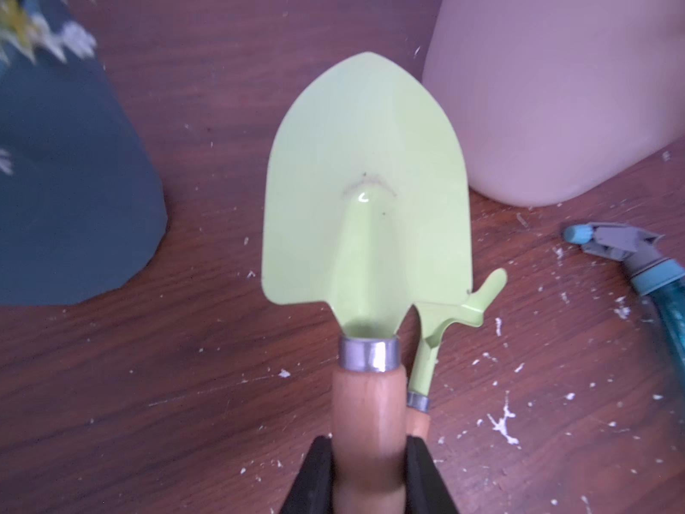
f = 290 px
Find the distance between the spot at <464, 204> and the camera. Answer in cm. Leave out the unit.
10.8
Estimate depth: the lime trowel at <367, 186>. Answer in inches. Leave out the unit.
4.0
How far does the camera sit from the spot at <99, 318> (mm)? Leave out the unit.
186
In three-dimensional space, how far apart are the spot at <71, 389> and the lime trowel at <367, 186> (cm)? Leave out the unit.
20.2
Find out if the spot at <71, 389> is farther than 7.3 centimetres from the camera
yes
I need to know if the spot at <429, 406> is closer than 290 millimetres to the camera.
yes
